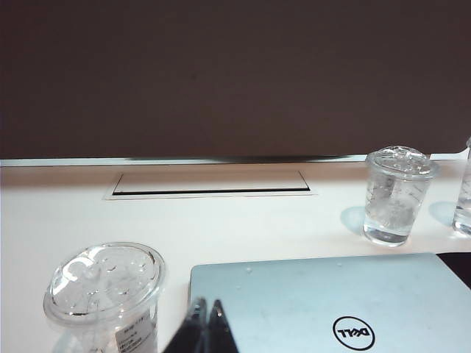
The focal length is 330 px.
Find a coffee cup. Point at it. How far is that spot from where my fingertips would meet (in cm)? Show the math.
Where the fingertips would meet: at (209, 311), depth ~ 9.5 cm
Coffee cup: at (104, 295), depth ~ 25.4 cm
Ahead = object depth - fingertip depth = 25.4 - 9.5 = 15.9 cm
Right of the fingertips ~ -9.5 cm
Down from the fingertips ~ 5.1 cm
Straight-line distance = sqrt(ahead**2 + right**2 + down**2) = sqrt(15.9**2 + (-9.5)**2 + 5.1**2) = 19.2 cm
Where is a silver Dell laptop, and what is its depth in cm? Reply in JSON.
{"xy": [331, 301], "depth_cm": 36.8}
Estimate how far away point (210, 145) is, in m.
0.731
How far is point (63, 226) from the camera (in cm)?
51.8
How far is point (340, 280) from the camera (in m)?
0.399
